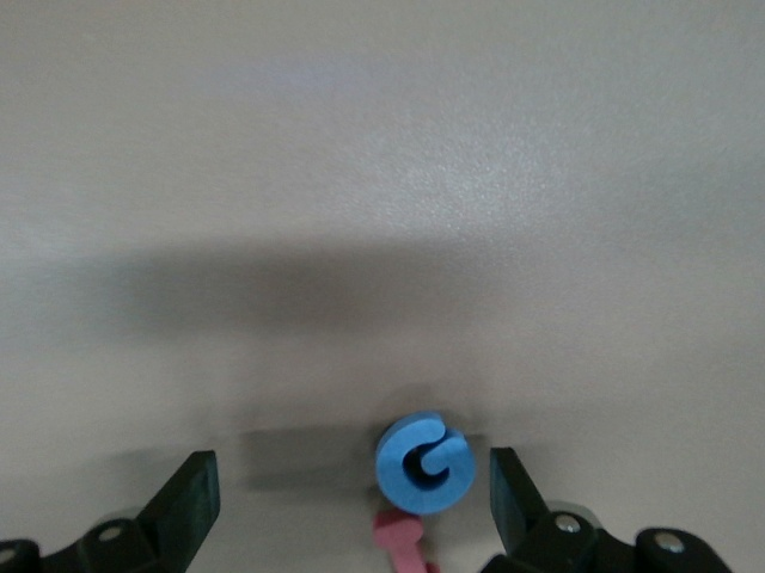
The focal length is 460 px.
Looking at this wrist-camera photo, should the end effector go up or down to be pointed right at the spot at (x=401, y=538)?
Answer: down
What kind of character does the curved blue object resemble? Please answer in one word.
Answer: Letter
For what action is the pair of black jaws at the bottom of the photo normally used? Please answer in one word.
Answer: Gripping
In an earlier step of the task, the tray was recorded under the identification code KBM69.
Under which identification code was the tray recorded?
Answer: Code KBM69
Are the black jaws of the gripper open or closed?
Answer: They are open
